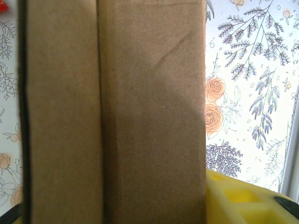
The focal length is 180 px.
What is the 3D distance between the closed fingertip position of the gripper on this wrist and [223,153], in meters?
0.173

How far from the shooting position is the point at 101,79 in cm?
6.5

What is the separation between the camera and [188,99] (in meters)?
0.066

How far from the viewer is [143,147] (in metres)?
0.065

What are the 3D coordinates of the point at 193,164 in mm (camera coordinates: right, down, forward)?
(15, 19, 66)

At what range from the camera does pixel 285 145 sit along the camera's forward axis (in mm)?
241

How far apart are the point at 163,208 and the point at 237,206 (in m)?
0.025

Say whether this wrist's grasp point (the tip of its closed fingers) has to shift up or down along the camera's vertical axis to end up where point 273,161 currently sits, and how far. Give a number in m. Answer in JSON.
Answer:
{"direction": "down", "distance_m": 0.032}

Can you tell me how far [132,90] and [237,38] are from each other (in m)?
0.232

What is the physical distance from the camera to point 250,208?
5.8 centimetres

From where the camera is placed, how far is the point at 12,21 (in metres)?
0.229

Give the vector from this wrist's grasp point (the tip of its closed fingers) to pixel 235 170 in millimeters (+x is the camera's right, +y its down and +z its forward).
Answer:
(110, 43, 145)

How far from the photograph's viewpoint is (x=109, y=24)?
65mm

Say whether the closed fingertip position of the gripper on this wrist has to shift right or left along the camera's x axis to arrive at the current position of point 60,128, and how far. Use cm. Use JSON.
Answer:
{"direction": "left", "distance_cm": 2.8}

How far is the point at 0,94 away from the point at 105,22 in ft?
0.781

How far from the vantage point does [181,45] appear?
66 mm

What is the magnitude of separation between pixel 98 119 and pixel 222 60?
0.719 feet

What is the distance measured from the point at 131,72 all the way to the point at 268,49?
0.252 m

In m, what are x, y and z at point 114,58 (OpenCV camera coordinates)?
(-0.013, -0.019, 0.064)

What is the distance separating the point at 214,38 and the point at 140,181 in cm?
22.9

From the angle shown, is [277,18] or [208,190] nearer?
[208,190]

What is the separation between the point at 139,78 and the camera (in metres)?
0.064

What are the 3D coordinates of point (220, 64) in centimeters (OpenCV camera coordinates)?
(9.1, -6.3, 23.9)

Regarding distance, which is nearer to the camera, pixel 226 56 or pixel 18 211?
pixel 18 211
